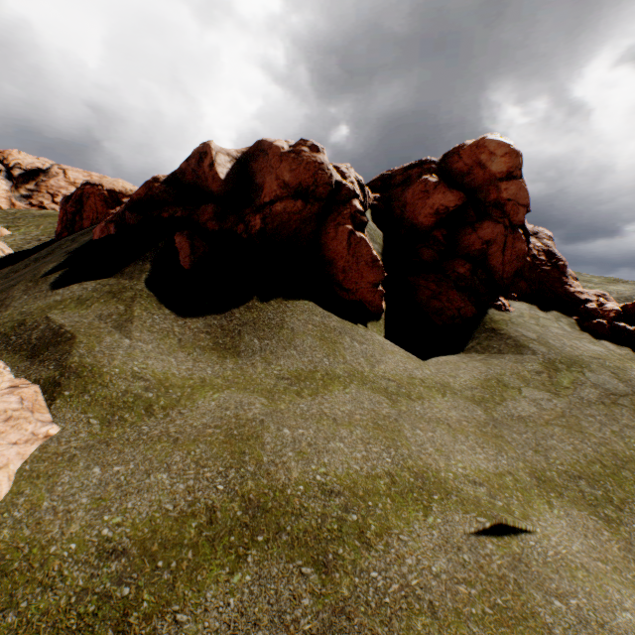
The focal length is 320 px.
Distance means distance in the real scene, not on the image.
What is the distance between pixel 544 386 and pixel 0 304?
16623mm

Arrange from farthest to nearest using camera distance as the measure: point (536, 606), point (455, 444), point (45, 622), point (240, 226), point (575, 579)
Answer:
point (240, 226) → point (455, 444) → point (575, 579) → point (536, 606) → point (45, 622)

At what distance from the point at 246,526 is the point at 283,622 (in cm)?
116

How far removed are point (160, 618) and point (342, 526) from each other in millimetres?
2414

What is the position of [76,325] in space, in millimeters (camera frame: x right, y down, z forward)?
(-5624, 197, 7422)

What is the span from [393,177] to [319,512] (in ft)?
60.8

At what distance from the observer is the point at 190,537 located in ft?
14.0

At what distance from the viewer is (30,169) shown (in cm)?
4491

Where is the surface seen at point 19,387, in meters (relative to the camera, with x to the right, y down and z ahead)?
(-5.56, 1.30, 5.92)

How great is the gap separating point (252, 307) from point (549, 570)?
824 cm

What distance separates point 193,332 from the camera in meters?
8.41

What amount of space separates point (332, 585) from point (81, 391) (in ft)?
17.9

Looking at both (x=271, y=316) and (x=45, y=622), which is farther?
(x=271, y=316)

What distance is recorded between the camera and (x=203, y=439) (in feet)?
18.3

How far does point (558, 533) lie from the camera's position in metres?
5.70

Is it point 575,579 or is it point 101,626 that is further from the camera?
point 575,579

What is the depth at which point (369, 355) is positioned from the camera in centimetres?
945

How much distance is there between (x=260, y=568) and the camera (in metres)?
4.12

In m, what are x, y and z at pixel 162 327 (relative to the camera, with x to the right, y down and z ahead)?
(-4.00, 0.27, 8.17)

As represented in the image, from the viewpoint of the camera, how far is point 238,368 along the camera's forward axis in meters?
7.80

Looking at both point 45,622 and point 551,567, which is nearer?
point 45,622

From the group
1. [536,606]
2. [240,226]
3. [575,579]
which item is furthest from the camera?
[240,226]

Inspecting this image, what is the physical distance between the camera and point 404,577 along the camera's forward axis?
420cm
